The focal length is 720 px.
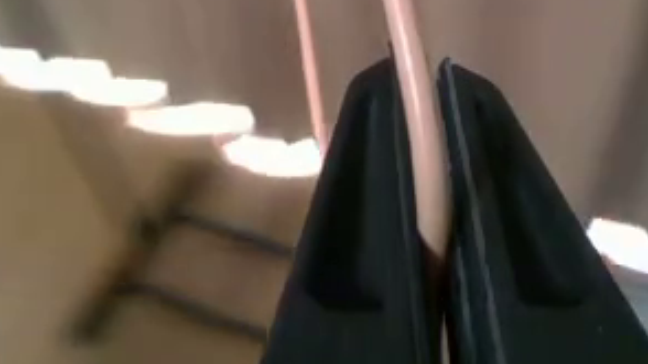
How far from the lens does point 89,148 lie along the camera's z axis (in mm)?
1380

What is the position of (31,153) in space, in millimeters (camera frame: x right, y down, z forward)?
(-550, -57, 1392)

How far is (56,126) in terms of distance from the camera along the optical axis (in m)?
1.419

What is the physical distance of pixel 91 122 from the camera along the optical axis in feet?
4.651

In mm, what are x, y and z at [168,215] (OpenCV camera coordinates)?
(-272, 55, 1299)

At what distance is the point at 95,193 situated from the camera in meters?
1.327

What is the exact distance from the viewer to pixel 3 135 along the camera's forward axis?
1419 mm

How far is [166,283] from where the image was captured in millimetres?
1218

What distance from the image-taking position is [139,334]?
1176 mm

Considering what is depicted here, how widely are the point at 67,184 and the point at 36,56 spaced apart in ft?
0.983

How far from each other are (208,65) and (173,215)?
273mm

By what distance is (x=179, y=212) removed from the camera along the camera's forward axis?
129.2cm

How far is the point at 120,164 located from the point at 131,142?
52 mm

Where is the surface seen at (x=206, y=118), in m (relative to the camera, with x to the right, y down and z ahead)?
(-0.226, -0.126, 1.402)

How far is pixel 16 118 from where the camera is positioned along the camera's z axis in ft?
4.720
